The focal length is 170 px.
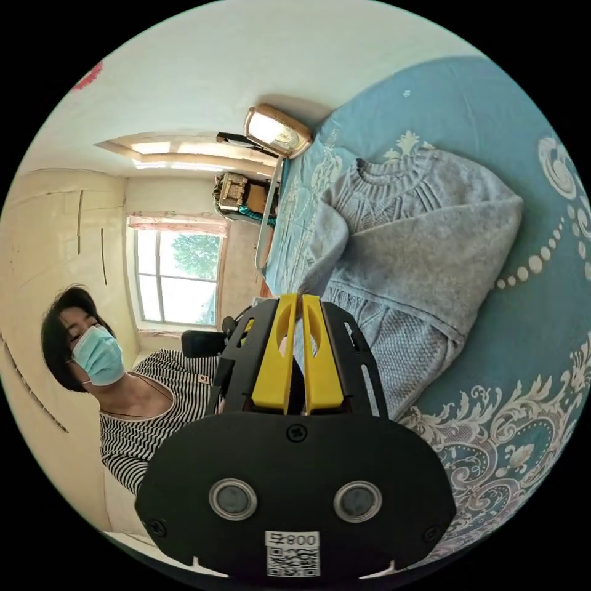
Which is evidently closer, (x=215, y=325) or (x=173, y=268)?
(x=173, y=268)

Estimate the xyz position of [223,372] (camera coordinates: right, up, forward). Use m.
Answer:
(-0.032, -0.031, 0.067)

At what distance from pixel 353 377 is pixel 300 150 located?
1016 millimetres

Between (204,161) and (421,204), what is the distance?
7.085 ft

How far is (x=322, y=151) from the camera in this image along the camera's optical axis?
1.660 ft

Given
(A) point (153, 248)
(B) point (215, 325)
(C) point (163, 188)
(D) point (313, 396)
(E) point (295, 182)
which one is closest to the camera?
(D) point (313, 396)

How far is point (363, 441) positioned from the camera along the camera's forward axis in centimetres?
4.1

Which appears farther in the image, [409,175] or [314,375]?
[409,175]

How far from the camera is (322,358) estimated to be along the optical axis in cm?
7.5

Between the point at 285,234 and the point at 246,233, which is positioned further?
the point at 246,233

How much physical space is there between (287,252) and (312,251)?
30.1 centimetres

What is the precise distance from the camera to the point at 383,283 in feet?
0.854

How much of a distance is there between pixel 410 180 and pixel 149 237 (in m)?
3.843

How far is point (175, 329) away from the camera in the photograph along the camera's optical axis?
10.754 feet

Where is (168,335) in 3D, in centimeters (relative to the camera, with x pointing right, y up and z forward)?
(-284.5, -79.1, 315.0)

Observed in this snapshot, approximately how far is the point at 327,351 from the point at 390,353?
0.209 meters

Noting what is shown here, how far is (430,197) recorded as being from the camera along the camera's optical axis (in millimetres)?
175

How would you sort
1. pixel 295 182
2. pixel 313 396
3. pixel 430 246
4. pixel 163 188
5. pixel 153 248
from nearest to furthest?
pixel 313 396 < pixel 430 246 < pixel 295 182 < pixel 163 188 < pixel 153 248

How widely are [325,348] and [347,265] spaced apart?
0.306 metres

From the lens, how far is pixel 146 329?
2.949 m

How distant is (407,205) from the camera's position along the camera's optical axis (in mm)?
216

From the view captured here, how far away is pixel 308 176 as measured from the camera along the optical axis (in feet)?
2.038

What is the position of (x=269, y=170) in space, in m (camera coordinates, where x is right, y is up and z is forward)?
(-0.315, 1.439, 1.600)
